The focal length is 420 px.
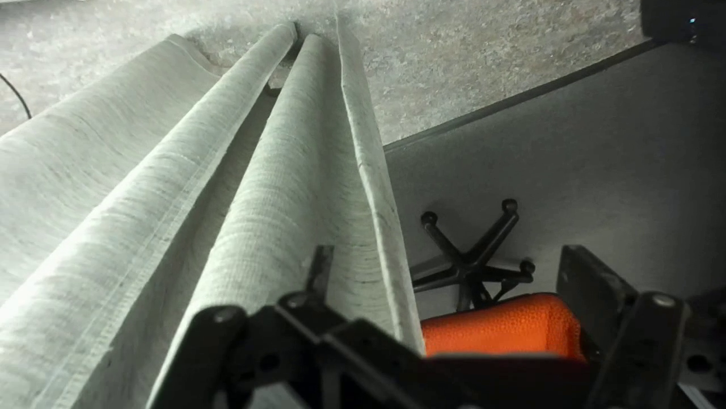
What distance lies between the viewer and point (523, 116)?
1466 millimetres

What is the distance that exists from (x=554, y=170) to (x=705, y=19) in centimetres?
60.0

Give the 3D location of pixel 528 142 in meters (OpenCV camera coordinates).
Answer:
(0.591, -0.228, 1.498)

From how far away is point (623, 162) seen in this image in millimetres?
1534

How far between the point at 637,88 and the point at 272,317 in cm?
168.2

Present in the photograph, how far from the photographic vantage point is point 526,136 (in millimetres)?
1489

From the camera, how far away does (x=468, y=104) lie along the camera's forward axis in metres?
1.47

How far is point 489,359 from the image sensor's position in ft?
0.32

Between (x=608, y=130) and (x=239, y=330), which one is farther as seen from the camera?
(x=608, y=130)

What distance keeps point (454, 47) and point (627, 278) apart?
1.23 m

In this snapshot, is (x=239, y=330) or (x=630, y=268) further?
(x=630, y=268)

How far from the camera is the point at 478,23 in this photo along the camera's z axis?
133.6 centimetres

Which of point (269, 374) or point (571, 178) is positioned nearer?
point (269, 374)

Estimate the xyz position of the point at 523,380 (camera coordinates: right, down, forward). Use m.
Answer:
(0.034, 0.037, 0.088)

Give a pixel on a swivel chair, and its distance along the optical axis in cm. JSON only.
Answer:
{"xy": [499, 329], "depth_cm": 111.7}

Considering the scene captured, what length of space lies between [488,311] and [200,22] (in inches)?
47.80

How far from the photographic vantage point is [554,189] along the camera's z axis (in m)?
1.57

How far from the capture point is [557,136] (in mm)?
1489
